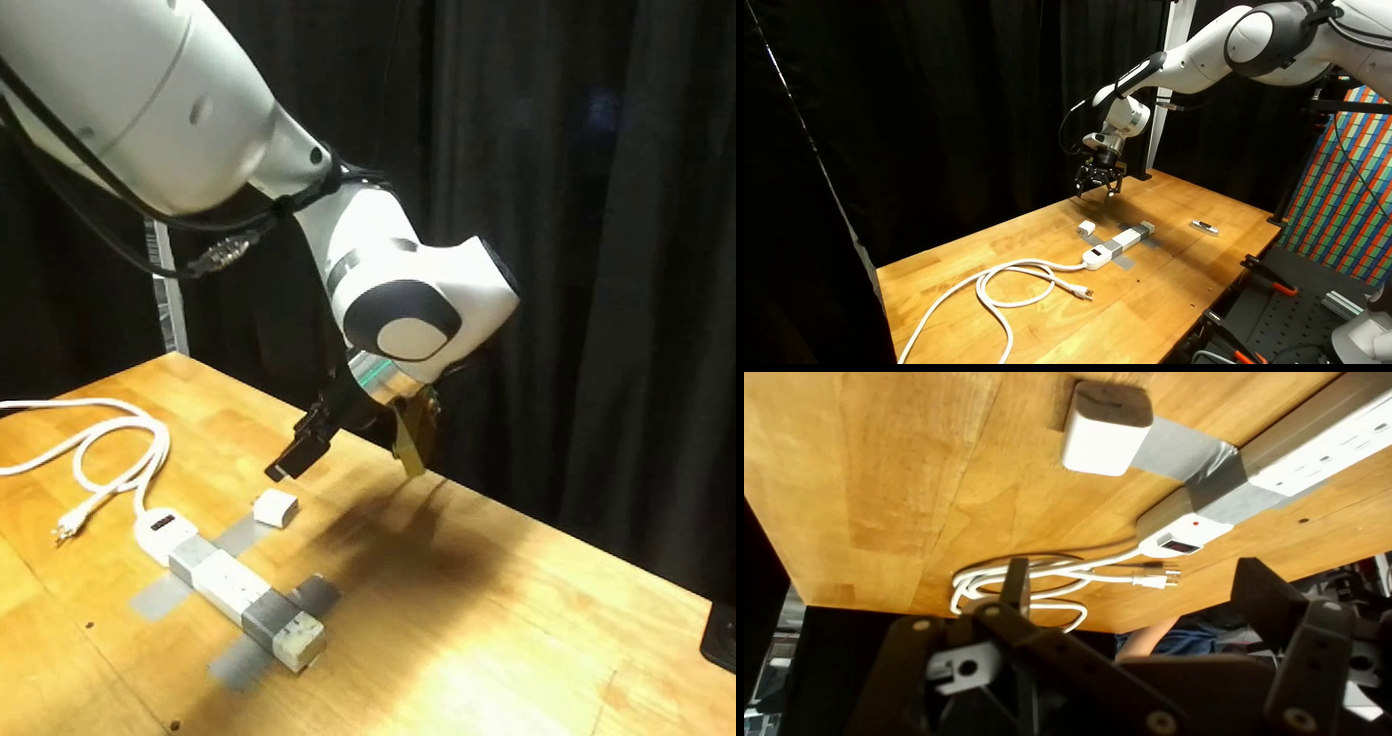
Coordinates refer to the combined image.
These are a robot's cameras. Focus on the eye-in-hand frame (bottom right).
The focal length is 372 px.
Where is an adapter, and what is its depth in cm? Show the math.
Pixel: (1106, 443)
Opposite edges: (1065, 423), (1147, 434)
Size in the image = √((1147 - 1065)² + (434 - 423)²) = 83 px
True size ≈ 4.2 cm
Depth = focal length × true size / size in the image = 372 × 4.2 / 83 = 18.8 cm
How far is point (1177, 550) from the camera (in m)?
0.309
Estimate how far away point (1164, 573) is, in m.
0.410
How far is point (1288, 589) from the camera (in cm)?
12.8
